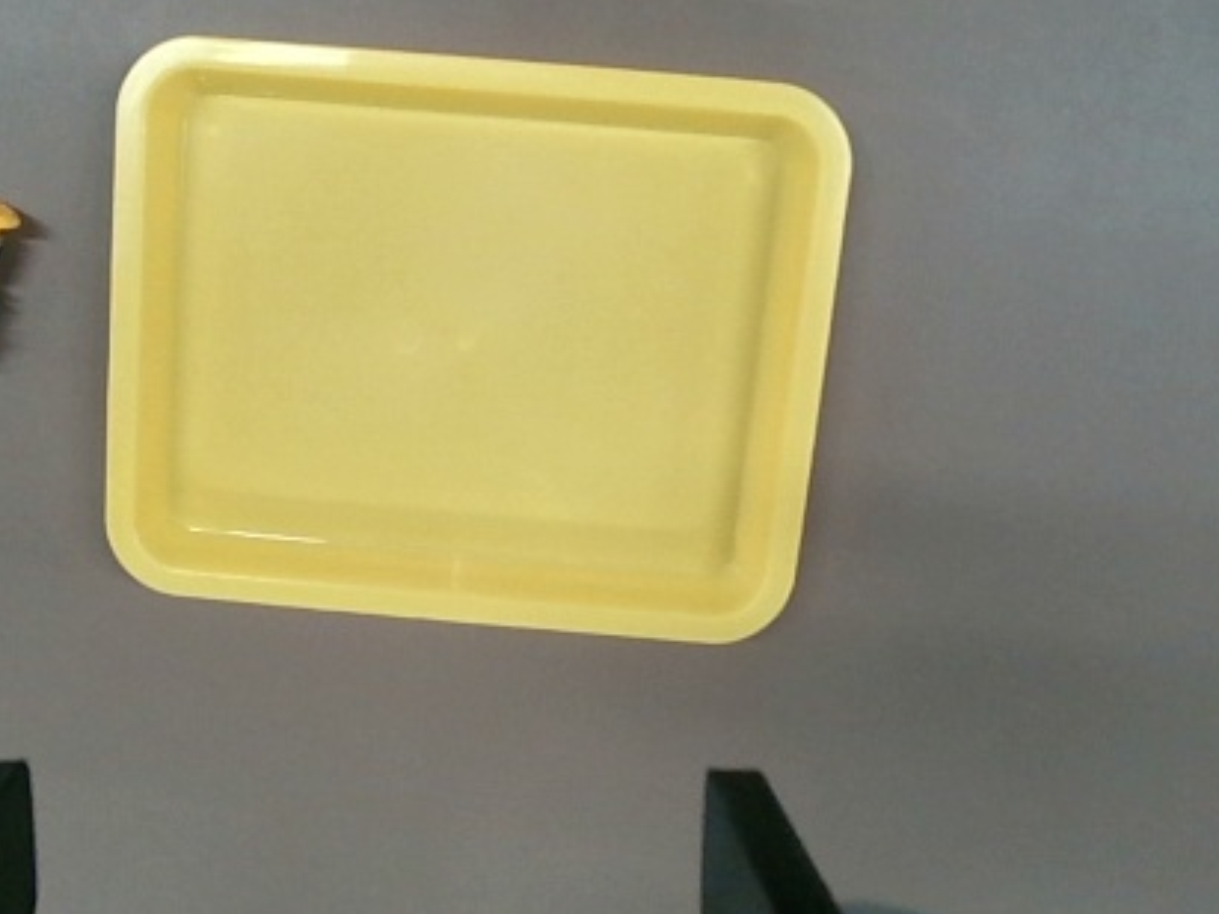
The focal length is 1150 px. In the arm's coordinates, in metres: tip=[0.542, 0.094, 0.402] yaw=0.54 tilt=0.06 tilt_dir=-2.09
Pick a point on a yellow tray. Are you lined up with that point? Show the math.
Yellow tray: at (467, 342)
Where the gripper would land: (470, 380)
Offset right in the picture ≈ -0.002 m
Offset up in the picture ≈ 0.019 m
Picture right, in the arm's axes = (cos(yaw), sin(yaw)) = (cos(0.54), sin(0.54)) = (0.858, 0.514)
Picture up, in the arm's axes = (-sin(yaw), cos(yaw)) = (-0.514, 0.858)
Move = offset right × picture right + offset up × picture up = -0.002 × (0.858, 0.514) + 0.019 × (-0.514, 0.858) = (-0.011, 0.015) m
Goal = tip + move = (0.542, 0.094) + (-0.011, 0.015) = (0.531, 0.109) m
Length of the move = √((-0.011)² + 0.015²) = 0.019 m
Lined up (within 0.02 m)? 0.019 < 0.02, so yes
